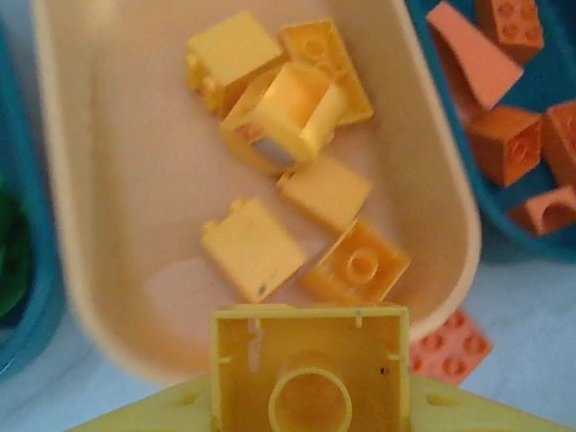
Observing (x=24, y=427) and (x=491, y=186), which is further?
(x=491, y=186)

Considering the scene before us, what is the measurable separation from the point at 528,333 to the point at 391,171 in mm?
119

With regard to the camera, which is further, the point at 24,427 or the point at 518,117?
the point at 518,117

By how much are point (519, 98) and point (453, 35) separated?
0.07m

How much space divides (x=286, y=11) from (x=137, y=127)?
11.5 cm

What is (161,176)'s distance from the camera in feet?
0.81

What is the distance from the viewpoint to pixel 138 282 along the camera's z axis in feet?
0.75

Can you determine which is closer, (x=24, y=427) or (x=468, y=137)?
(x=24, y=427)

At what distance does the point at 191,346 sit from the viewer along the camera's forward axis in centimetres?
22.4

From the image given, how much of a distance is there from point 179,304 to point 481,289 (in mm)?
163

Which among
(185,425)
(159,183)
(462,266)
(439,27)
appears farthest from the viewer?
(439,27)

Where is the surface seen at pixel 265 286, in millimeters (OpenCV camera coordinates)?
(-10, 31, 207)

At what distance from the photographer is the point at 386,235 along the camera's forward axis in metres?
0.25

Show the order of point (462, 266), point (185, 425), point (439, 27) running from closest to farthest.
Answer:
point (185, 425), point (462, 266), point (439, 27)

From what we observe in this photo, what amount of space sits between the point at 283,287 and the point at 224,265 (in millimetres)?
36

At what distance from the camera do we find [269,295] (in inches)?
8.36

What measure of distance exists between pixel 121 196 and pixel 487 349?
7.70 inches

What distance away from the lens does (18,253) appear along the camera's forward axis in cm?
21.0

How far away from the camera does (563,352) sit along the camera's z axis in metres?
0.26

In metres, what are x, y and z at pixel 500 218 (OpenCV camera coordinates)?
(0.092, 0.001, 0.200)

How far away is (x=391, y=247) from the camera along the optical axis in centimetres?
21.3

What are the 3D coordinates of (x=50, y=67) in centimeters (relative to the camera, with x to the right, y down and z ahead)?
(-9.3, -5.8, 18.9)

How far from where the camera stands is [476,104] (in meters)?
0.27
